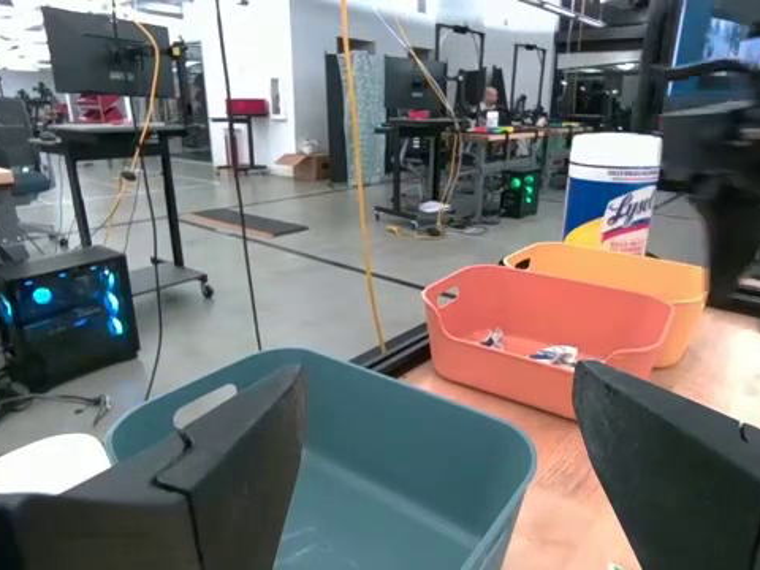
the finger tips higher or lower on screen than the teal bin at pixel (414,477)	higher
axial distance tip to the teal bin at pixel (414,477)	6.4 inches
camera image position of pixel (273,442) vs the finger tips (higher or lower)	lower
